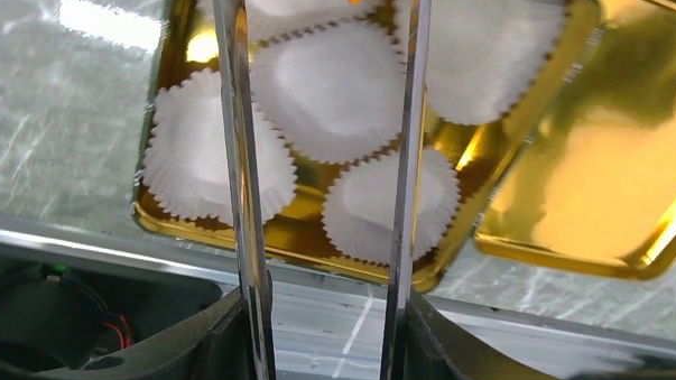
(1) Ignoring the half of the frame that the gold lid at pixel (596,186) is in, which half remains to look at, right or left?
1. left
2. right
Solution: 1
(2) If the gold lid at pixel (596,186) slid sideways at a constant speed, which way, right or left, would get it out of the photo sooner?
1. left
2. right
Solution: 2
